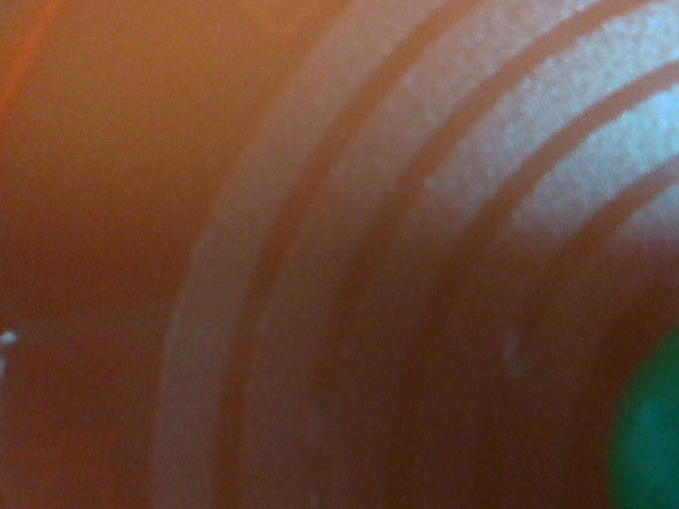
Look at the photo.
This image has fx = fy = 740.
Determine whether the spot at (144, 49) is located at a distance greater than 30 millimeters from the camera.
Yep.
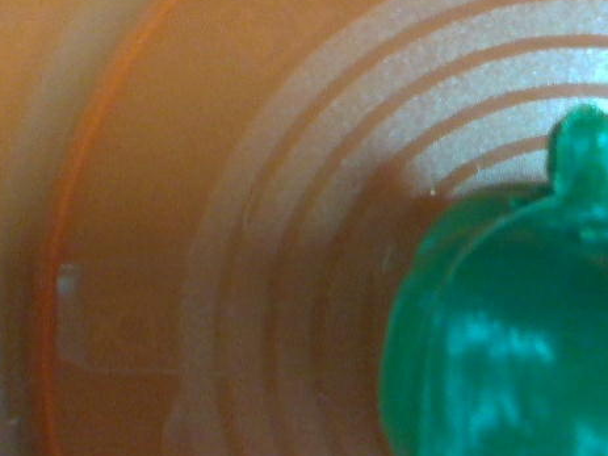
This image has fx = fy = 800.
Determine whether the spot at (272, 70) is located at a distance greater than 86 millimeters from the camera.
Yep.
